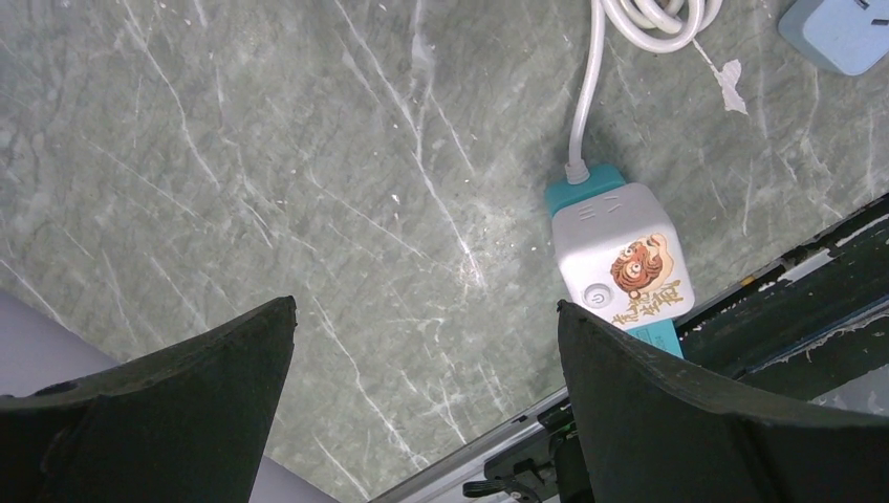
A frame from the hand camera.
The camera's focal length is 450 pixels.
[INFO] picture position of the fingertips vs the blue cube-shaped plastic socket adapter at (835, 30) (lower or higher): lower
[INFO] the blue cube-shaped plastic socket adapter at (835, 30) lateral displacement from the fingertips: right: 19.6 cm
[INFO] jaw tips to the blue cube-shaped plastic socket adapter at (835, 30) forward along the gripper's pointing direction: 14.4 cm
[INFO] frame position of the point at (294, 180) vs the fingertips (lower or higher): higher
